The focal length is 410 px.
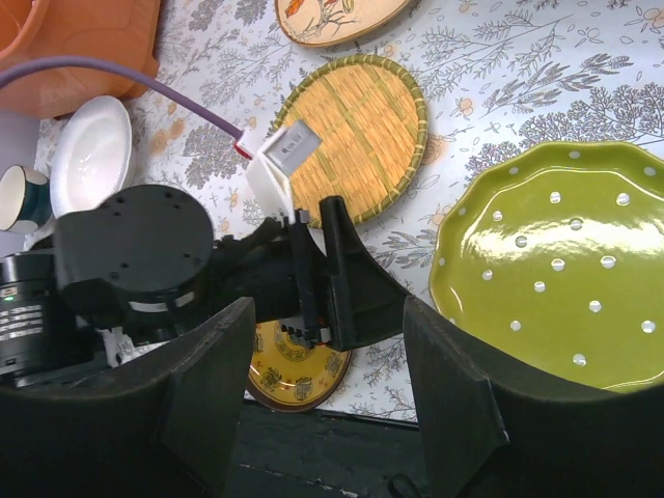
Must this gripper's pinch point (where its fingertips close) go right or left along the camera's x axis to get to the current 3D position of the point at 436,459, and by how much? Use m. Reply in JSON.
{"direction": "right", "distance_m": 0.028}

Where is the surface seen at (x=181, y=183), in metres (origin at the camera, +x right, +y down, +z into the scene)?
(-0.204, -0.095, 0.547)

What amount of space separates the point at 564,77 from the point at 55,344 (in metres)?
0.403

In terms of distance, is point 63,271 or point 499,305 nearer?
point 63,271

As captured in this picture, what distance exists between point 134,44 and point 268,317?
1.680ft

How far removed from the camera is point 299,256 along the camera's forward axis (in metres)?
0.265

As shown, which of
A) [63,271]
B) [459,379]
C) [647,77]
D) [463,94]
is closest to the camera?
[459,379]

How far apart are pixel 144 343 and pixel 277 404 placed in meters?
0.188

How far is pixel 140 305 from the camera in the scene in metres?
0.196

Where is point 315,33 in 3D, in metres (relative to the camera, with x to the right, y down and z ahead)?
(-0.018, -0.243, 0.447)

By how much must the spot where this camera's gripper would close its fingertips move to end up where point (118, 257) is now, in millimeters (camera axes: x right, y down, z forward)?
(-93, -17, 30)

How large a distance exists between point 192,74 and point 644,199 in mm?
550

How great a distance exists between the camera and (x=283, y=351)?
0.419m

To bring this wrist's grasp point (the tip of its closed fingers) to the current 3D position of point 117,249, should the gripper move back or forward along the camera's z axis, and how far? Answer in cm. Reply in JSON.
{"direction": "forward", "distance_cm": 3.2}

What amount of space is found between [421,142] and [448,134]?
0.032 meters

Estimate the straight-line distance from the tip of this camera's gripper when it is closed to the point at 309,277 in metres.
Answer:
0.118

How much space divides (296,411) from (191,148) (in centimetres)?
36.7

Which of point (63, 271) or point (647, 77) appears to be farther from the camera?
point (647, 77)

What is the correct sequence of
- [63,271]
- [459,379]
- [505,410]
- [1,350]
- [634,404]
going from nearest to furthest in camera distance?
[634,404], [505,410], [459,379], [63,271], [1,350]

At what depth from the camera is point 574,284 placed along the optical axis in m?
0.293

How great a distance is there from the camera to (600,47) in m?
0.315

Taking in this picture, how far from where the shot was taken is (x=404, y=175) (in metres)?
0.358

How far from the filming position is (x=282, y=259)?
0.273 metres

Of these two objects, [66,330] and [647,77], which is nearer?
[66,330]

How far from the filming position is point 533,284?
307 mm

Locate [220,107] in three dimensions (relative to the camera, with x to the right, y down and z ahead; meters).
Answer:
(-0.146, -0.191, 0.530)

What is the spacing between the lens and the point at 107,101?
0.598 metres
